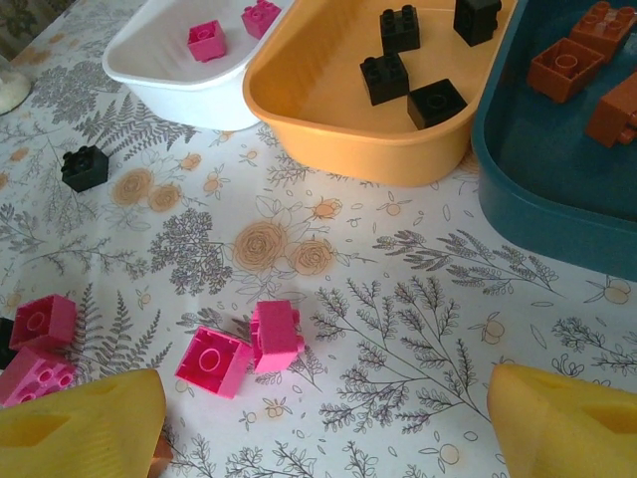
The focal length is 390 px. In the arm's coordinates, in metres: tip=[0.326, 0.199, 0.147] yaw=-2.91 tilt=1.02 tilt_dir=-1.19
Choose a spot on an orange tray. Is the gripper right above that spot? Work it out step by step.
Orange tray: at (328, 149)
Going straight down, the gripper lands at: (385, 437)
Offset right in the picture ≈ -0.014 m
Offset up in the picture ≈ 0.163 m
Picture right, in the arm's axes = (cos(yaw), sin(yaw)) = (cos(-2.91), sin(-2.91)) = (-0.973, -0.230)
Picture up, in the arm's axes = (-sin(yaw), cos(yaw)) = (0.230, -0.973)
Move = offset right × picture right + offset up × picture up = -0.014 × (-0.973, -0.230) + 0.163 × (0.230, -0.973) = (0.051, -0.155) m
Goal = tip + move = (0.326, 0.199) + (0.051, -0.155) = (0.377, 0.044) m
Length of the move = √(0.051² + (-0.155)²) = 0.163 m
Lined up (within 0.02 m)? 0.163 ≥ 0.02, so no
